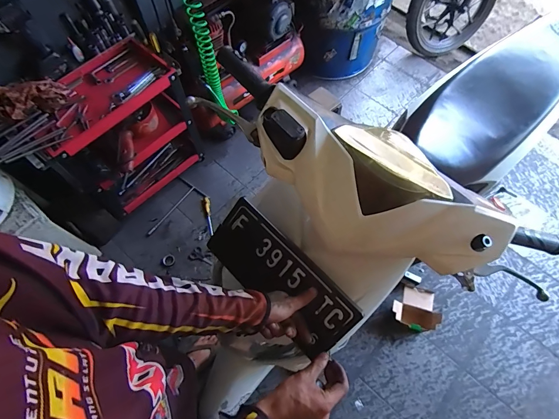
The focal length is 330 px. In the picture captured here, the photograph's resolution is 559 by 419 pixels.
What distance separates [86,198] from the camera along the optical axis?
1305mm

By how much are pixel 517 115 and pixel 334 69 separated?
3.698ft

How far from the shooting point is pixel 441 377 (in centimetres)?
125.2

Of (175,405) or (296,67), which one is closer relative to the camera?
(175,405)

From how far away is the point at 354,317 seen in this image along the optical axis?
0.529m

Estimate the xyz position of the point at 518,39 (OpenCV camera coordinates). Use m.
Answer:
(0.663, -0.471, 0.910)

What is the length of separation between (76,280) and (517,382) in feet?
5.060

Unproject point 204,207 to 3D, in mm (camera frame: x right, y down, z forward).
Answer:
(-346, -9, 1506)

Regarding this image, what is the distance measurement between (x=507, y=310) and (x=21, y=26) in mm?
1991

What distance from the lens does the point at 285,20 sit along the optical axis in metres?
1.418

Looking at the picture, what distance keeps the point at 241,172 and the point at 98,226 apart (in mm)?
660

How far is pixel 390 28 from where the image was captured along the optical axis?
211.5 cm

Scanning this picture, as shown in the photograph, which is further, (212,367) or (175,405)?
(212,367)

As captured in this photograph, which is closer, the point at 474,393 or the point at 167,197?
the point at 474,393

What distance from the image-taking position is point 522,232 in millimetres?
506

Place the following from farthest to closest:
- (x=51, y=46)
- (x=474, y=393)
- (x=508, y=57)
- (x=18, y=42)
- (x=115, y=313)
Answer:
(x=474, y=393)
(x=51, y=46)
(x=18, y=42)
(x=508, y=57)
(x=115, y=313)

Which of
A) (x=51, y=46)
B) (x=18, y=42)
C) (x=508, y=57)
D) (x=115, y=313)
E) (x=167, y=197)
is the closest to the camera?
(x=115, y=313)

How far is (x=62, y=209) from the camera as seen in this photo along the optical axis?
1309mm

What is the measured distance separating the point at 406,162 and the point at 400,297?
973 millimetres

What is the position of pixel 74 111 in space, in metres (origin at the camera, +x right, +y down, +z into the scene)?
(-0.679, -0.326, 1.088)

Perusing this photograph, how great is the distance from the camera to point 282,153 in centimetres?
47.9

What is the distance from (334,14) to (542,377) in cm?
174.1

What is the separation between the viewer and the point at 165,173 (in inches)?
59.15
